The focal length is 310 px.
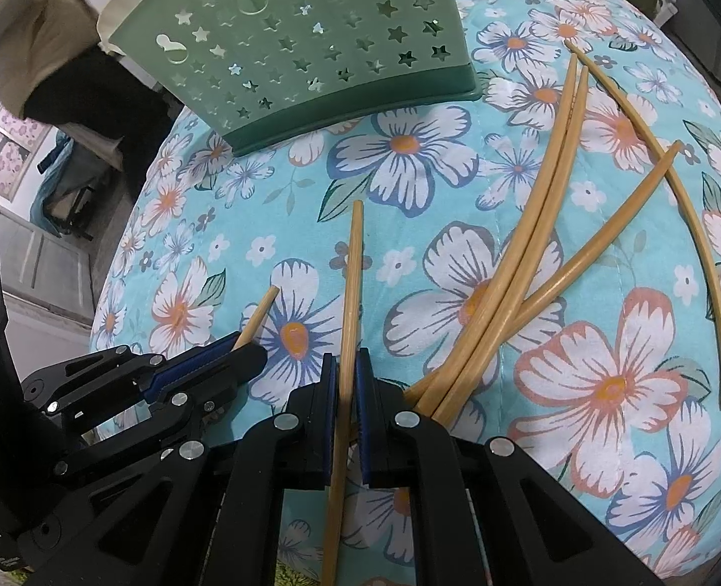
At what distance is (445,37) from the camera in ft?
0.356

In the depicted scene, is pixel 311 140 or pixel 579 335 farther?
pixel 311 140

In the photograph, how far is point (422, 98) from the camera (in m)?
0.144

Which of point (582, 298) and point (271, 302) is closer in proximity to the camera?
point (582, 298)

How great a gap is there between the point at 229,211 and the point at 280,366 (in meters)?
0.106

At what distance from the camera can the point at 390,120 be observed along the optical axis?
0.480 ft

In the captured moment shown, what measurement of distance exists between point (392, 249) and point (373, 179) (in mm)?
39

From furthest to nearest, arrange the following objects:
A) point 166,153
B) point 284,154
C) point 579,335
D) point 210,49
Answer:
point 166,153, point 284,154, point 210,49, point 579,335

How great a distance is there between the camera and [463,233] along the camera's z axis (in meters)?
0.115

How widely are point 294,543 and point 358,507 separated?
3.8 cm

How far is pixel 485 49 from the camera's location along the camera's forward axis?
5.69 inches

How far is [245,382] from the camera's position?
12.9 centimetres

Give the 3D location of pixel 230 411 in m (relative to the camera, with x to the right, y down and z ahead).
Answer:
(-0.061, 0.057, 0.130)

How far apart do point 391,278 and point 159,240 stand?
0.190 meters

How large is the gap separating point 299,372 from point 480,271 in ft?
0.273

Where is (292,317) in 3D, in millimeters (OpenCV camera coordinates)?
(-30, 11, 134)

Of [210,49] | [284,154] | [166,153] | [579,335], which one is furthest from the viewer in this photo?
[166,153]

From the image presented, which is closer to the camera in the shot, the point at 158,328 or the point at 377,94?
the point at 377,94

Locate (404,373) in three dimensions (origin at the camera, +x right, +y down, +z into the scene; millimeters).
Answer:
(16, 29, 109)

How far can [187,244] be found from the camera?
184mm

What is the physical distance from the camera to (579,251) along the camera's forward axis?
0.094m

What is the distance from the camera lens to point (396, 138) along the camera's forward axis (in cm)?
14.1

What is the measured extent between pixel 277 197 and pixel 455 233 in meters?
0.100
